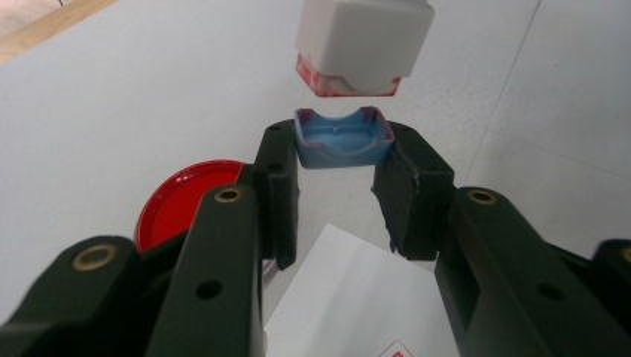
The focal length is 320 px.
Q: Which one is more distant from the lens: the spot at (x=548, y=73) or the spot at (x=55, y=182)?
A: spot at (x=548, y=73)
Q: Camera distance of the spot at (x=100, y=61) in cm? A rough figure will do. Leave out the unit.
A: 28
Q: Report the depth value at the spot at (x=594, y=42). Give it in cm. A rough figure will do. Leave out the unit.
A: 27
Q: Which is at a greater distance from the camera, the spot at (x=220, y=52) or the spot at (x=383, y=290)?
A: spot at (x=220, y=52)
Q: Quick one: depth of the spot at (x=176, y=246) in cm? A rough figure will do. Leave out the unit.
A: 7
